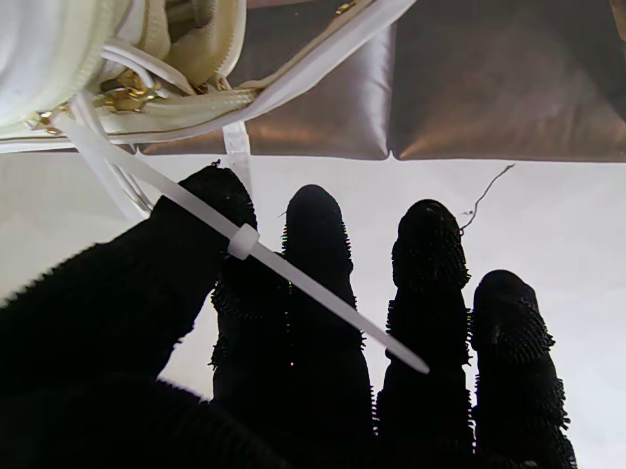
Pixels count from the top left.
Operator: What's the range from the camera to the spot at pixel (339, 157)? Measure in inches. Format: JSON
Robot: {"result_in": 19}
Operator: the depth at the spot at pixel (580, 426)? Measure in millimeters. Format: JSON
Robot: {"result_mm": 439}
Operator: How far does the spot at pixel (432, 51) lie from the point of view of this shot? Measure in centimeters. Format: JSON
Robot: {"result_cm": 41}
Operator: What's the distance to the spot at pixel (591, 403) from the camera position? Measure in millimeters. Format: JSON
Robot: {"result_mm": 429}
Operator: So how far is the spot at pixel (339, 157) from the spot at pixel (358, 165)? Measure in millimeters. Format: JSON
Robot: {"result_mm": 28}
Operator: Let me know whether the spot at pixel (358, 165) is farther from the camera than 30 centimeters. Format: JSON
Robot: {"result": true}
